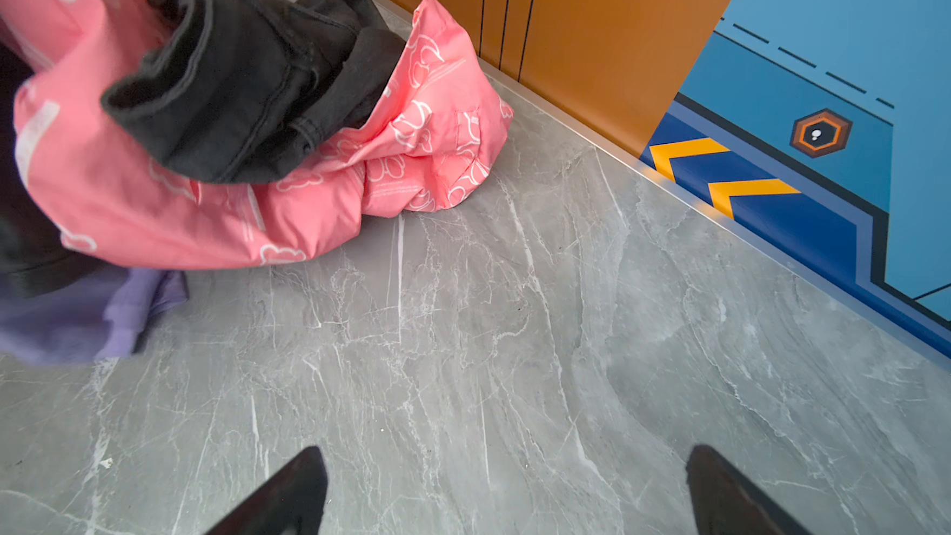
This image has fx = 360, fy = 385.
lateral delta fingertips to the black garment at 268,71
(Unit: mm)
Roughly 146 millimetres to the left.
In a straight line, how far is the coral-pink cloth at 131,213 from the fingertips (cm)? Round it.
The coral-pink cloth at 131,213 is 26 centimetres away.
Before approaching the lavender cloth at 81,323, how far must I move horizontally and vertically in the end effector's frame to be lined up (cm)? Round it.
To center the lavender cloth at 81,323 on the tool axis, the gripper moves 32 centimetres to the left and 8 centimetres down.
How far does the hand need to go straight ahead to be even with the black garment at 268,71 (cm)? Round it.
Approximately 19 centimetres.
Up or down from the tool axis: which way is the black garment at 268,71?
For pointing at the black garment at 268,71, the required vertical shift in the end effector's frame is up.
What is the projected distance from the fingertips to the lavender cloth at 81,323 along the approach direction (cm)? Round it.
Roughly 16 centimetres.
